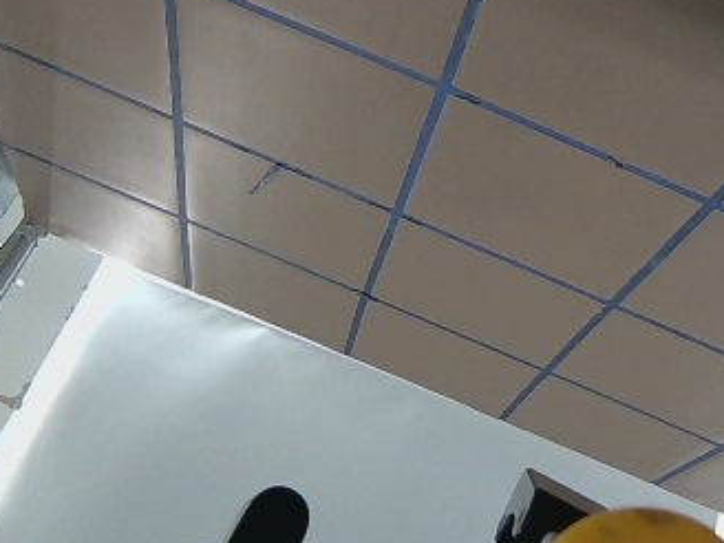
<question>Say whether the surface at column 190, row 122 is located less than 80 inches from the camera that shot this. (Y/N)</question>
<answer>Y.</answer>
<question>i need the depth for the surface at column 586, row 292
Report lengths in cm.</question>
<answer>103.7</answer>
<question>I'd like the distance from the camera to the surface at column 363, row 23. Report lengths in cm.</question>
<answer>78.5</answer>
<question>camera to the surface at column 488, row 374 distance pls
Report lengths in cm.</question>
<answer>133.7</answer>
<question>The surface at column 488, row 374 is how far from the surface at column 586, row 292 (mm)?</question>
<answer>326</answer>
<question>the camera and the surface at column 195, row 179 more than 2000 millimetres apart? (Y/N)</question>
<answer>N.</answer>
